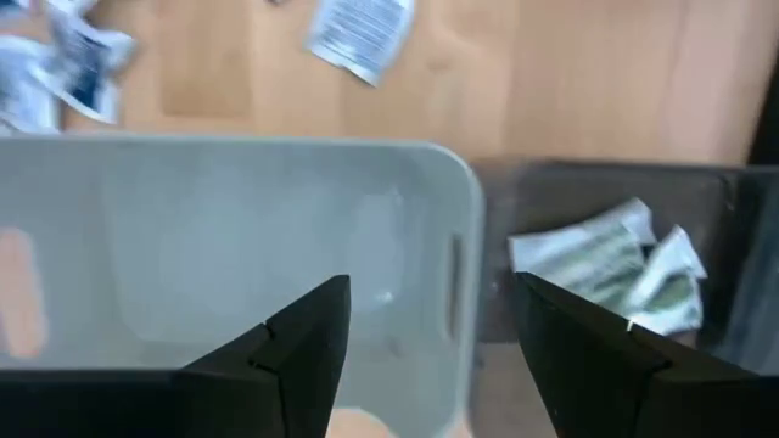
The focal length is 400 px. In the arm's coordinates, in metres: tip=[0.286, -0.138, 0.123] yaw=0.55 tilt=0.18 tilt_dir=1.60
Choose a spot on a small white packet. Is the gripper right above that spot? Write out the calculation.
Small white packet: pixel (358, 34)
Going straight down, the gripper lands at: (390, 210)
Gap right in the image ≈ -0.017 m
Gap up in the image ≈ 0.094 m
Image right, in the arm's axes = (cos(yaw), sin(yaw)) = (cos(0.55), sin(0.55)) = (0.853, 0.523)
Image up, in the arm's axes = (-sin(yaw), cos(yaw)) = (-0.523, 0.853)
Move = gap right × image right + gap up × image up = -0.017 × (0.853, 0.523) + 0.094 × (-0.523, 0.853) = (-0.064, 0.071) m
Target = tip + move = (0.286, -0.138) + (-0.064, 0.071) = (0.222, -0.067) m
Distance to move = √((-0.064)² + 0.071²) = 0.096 m
Lined up (within 0.02 m)? 0.096 ≥ 0.02, so no
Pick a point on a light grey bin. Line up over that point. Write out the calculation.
Light grey bin: pixel (190, 230)
Going straight down, the gripper lands at: (390, 210)
Gap right in the image ≈ -0.113 m
Gap up in the image ≈ -0.010 m
Image right, in the arm's axes = (cos(yaw), sin(yaw)) = (cos(0.55), sin(0.55)) = (0.853, 0.523)
Image up, in the arm's axes = (-sin(yaw), cos(yaw)) = (-0.523, 0.853)
Move = gap right × image right + gap up × image up = -0.113 × (0.853, 0.523) + (-0.010) × (-0.523, 0.853) = (-0.091, -0.068) m
Target = tip + move = (0.286, -0.138) + (-0.091, -0.068) = (0.195, -0.206) m
Distance to move = √((-0.091)² + (-0.068)²) = 0.114 m
Lined up to begin with (within 0.02 m)? 0.114 ≥ 0.02, so no
